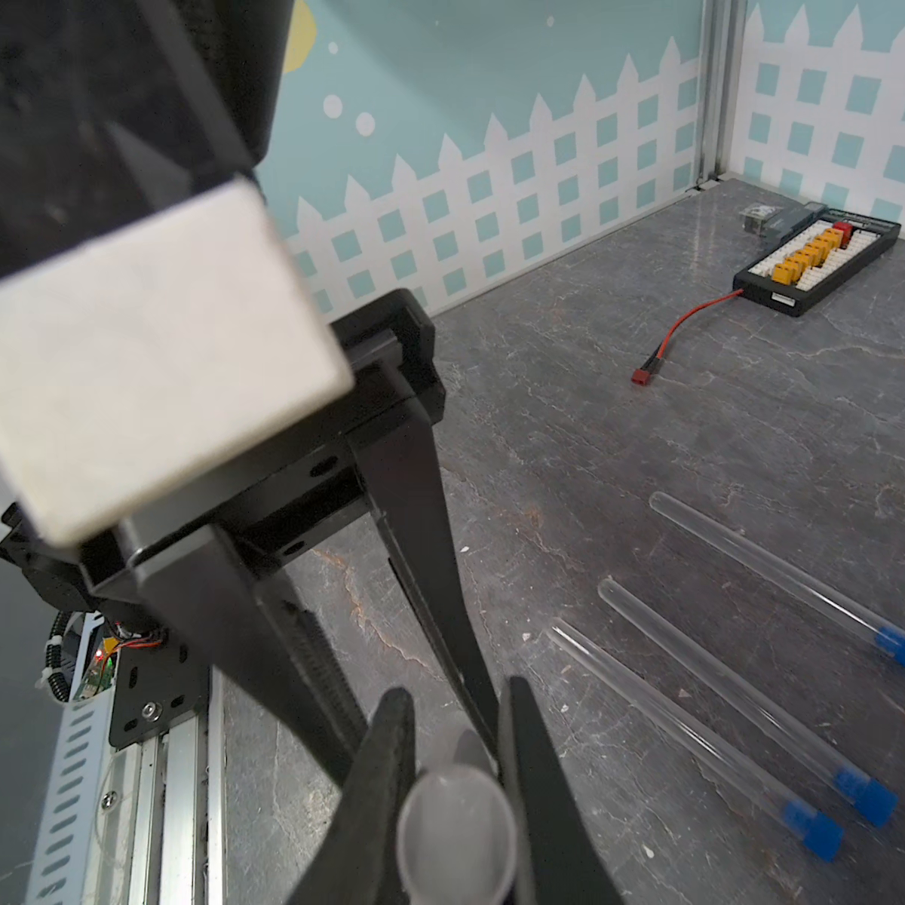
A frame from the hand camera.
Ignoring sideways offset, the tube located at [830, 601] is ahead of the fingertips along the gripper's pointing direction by 16.9 cm.
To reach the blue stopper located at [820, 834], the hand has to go right.
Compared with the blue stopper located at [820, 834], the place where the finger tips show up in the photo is higher.
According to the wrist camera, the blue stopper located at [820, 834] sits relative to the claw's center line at 17.2 cm down.
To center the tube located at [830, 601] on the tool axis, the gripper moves 22.8 cm right and 12.8 cm down.
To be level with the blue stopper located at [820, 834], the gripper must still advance 7.3 cm.
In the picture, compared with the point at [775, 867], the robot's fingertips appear higher.
